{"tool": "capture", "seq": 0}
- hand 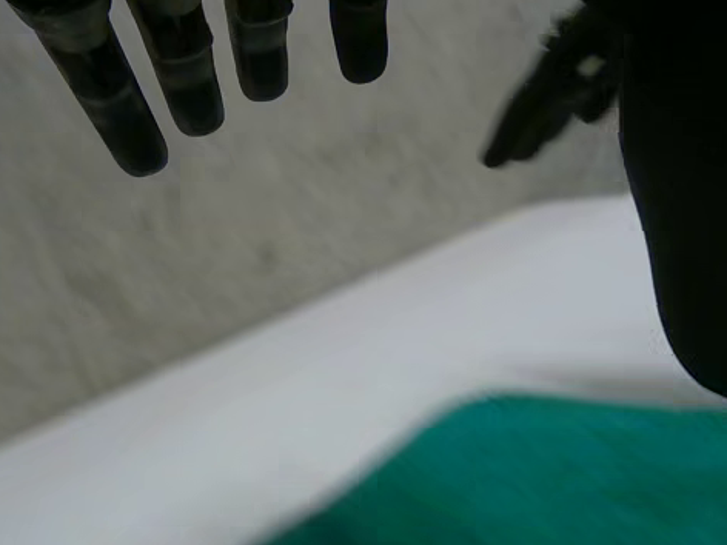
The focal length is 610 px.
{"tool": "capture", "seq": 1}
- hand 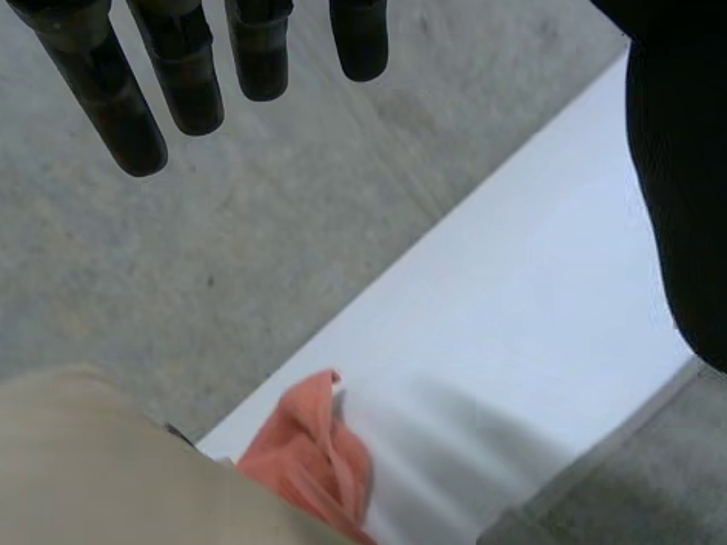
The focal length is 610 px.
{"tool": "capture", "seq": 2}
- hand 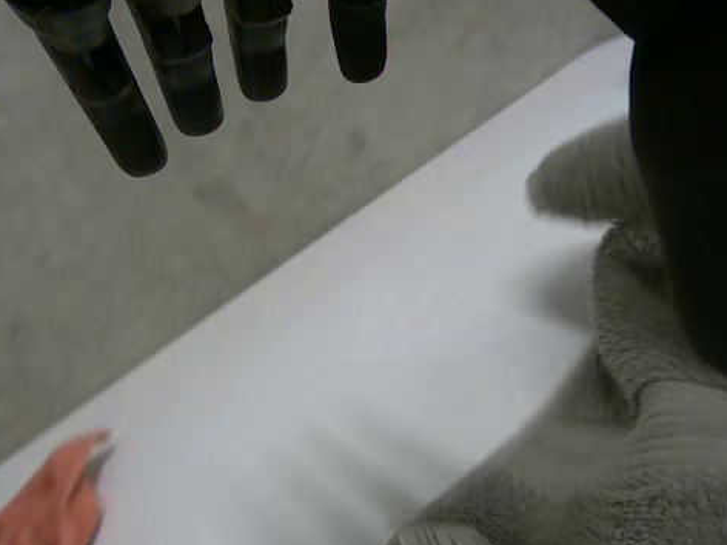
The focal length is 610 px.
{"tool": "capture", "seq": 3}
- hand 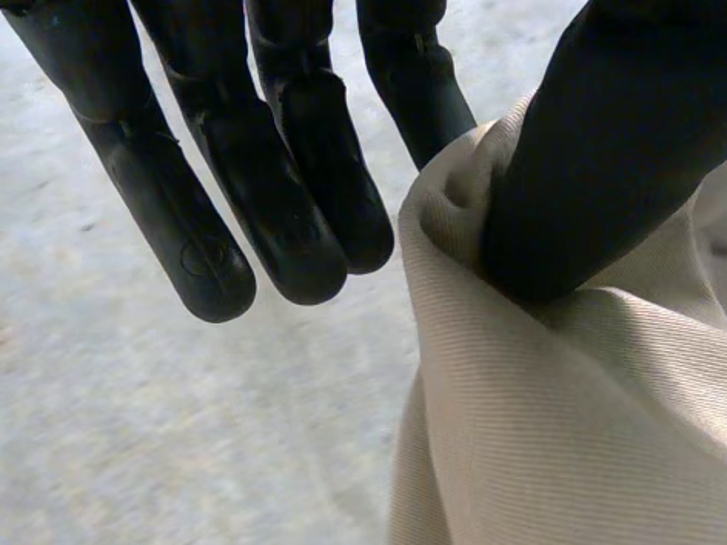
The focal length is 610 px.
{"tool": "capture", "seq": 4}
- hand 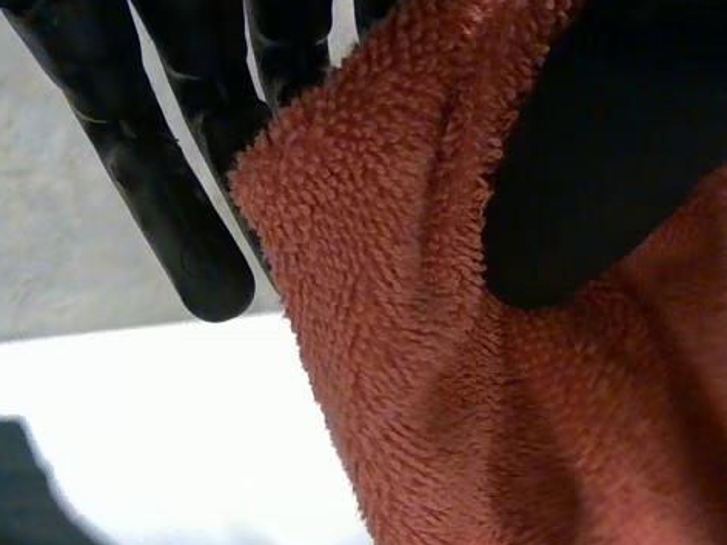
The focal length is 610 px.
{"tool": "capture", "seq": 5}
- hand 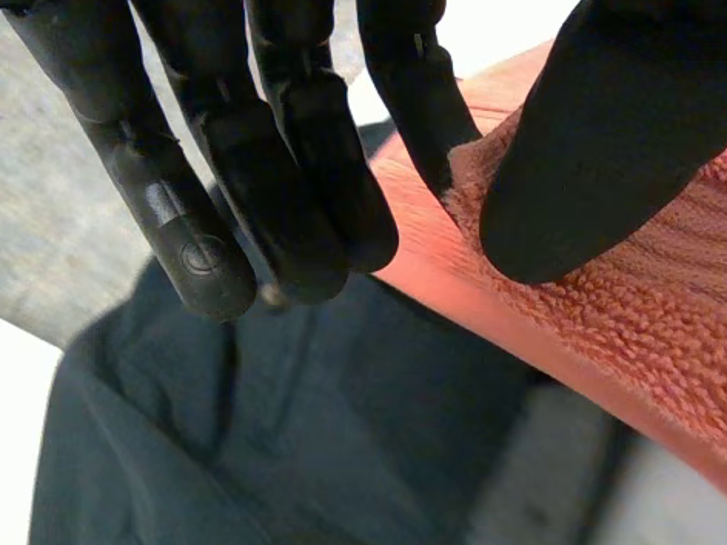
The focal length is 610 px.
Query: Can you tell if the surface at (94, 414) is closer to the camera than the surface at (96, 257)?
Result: yes
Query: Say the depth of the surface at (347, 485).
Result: around 20.6 centimeters
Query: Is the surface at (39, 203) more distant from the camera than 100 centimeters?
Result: no
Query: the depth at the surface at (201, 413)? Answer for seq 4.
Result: around 34.9 centimeters
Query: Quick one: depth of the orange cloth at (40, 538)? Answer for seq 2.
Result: around 35.1 centimeters
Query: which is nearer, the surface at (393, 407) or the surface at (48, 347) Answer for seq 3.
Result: the surface at (48, 347)
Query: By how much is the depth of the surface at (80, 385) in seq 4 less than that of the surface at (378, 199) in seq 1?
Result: 17.9 centimeters
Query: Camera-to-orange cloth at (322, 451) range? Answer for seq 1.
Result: around 30.1 centimeters
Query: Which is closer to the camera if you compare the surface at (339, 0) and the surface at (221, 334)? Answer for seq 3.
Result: the surface at (221, 334)
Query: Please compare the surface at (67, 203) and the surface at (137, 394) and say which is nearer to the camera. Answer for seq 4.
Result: the surface at (137, 394)
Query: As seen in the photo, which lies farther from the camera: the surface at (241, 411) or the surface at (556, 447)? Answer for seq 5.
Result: the surface at (241, 411)
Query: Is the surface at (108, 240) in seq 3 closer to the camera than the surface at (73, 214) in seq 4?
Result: no
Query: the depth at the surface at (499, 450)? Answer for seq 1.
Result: around 25.3 centimeters
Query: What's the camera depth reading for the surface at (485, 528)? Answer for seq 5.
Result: around 18.1 centimeters
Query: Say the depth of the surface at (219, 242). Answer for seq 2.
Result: around 67.6 centimeters
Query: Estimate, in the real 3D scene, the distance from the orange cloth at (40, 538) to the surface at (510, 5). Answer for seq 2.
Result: around 80.9 centimeters
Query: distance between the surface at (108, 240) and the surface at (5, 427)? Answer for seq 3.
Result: around 20.7 centimeters
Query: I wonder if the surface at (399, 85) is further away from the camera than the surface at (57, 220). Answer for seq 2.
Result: yes
